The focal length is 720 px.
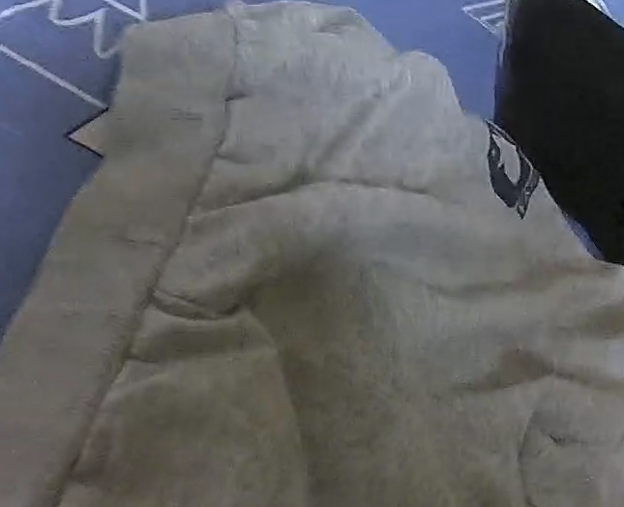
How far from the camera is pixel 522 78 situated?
0.436m

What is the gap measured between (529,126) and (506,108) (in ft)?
0.058

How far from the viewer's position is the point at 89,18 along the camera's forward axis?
27.1 cm

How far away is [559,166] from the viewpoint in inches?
16.26

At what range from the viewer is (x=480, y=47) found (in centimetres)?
45.8

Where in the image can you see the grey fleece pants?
(342,331)

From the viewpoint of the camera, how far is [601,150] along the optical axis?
429mm

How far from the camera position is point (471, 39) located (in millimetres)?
456

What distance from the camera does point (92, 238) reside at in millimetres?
215

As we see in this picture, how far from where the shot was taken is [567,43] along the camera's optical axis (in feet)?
1.531

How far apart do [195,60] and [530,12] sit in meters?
0.316

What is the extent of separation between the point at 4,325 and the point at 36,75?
0.099m

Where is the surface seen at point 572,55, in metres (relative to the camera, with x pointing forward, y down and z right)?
(0.461, -0.141, 0.174)

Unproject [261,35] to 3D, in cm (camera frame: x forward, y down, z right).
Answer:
(27.8, -8.7, -1.9)
